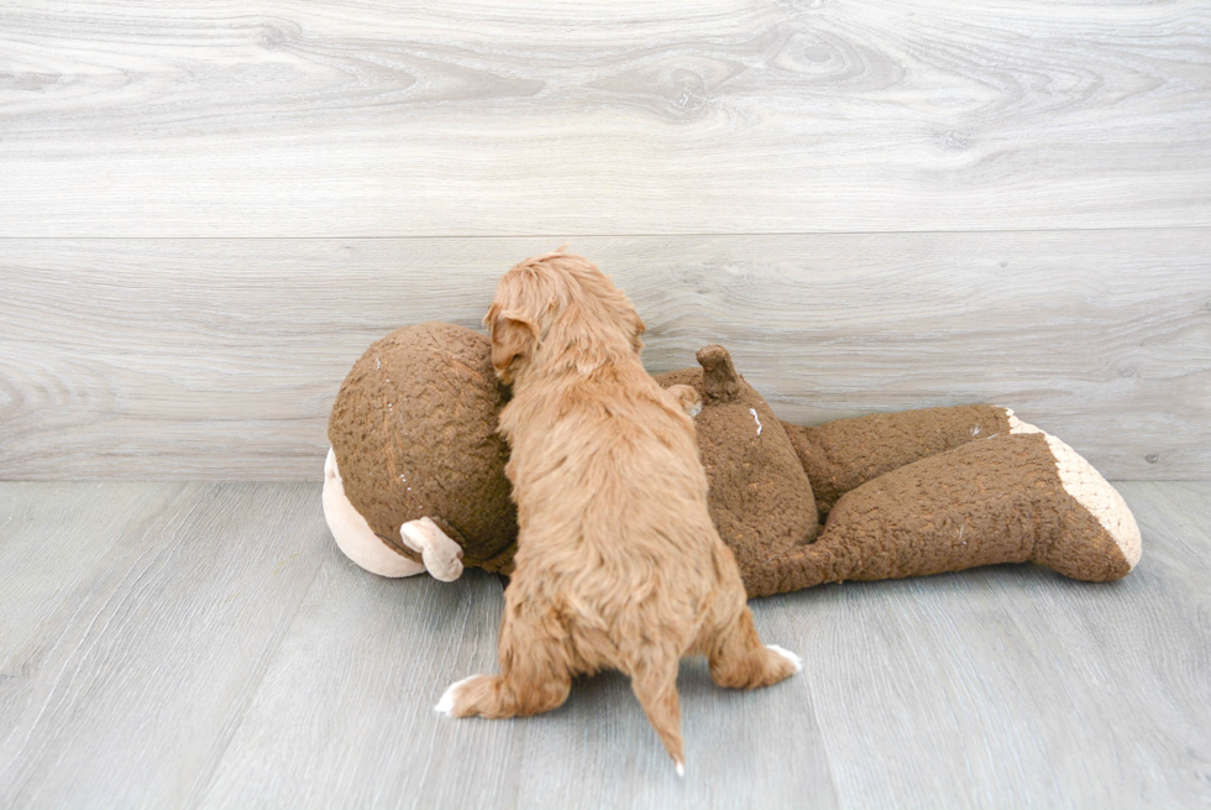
1. What's the front-to-back distance from the puppy at 604,513 to the plush monkey toy at 755,476, relative to the camera (centimeters)? Round it. Digits only.
15
2. What's the front-to-back distance from the spot at 651,536 to the spot at 389,246, relative to the camera (centimeters)? Round it. Digits only.
20
3. Estimate the camera's range to the spot at 1164,324. In centimeters, please. Round it. Digits only.
74
4. Compute the depth of the spot at 717,21 in camera coordinates. In centimeters, please. Round it. Digits only.
67
5. Not the pixel distance, the real one: how far is the puppy at 604,513 from the plush monkey toy at 755,476 (centimeters)? Round it. Digits only.
18
6. Please estimate how far the spot at 717,21 lies from the spot at 389,246. In centimeters, please. Round it. Digits only.
29
